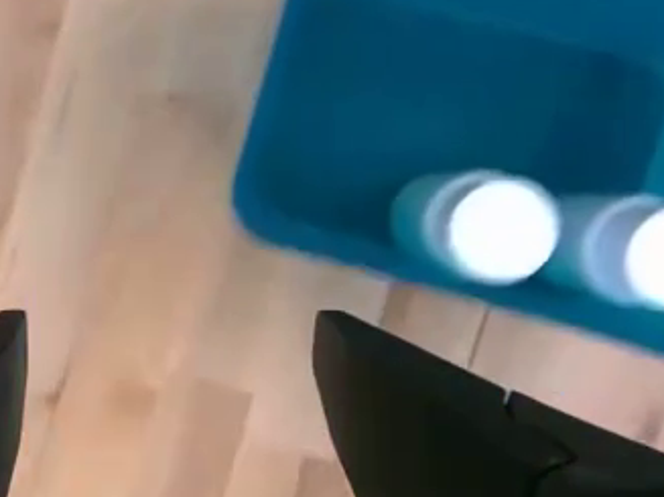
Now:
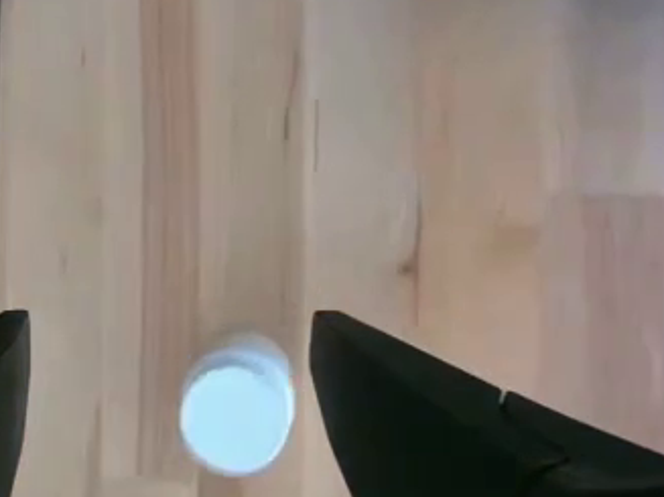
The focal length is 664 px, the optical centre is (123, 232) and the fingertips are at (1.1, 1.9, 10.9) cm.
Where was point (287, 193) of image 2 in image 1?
out of view
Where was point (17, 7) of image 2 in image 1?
out of view
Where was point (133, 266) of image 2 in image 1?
out of view
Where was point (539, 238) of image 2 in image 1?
[153, 402]
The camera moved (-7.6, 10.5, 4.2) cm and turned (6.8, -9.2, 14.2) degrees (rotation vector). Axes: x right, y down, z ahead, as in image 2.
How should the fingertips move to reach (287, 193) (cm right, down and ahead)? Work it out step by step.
Same point in image 1: out of view, so can't triangulate
Depth by eye ~ 28.2 cm
Right of the camera = (x - centre x) * depth / focal length = (287 - 123) * 28.2 / 664 = 7.0 cm
Down from the camera = (y - centre y) * depth / focal length = (193 - 232) * 28.2 / 664 = -1.7 cm
Offset = (right, down, depth) - fingertips = (7.0, -1.7, 28.2) - (1.1, 1.9, 10.9) = (5.9, -3.6, 17.3) cm
Between the fingers? no
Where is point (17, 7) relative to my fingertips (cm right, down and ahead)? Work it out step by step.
Same point in image 1: out of view, so can't triangulate
Depth by eye ~ 31.3 cm
Right of the camera = (x - centre x) * depth / focal length = (17 - 123) * 31.3 / 664 = -5.0 cm
Down from the camera = (y - centre y) * depth / focal length = (7 - 232) * 31.3 / 664 = -10.6 cm
Offset = (right, down, depth) - fingertips = (-5.0, -10.6, 31.3) - (1.1, 1.9, 10.9) = (-6.1, -12.5, 20.4) cm
Between the fingers? no
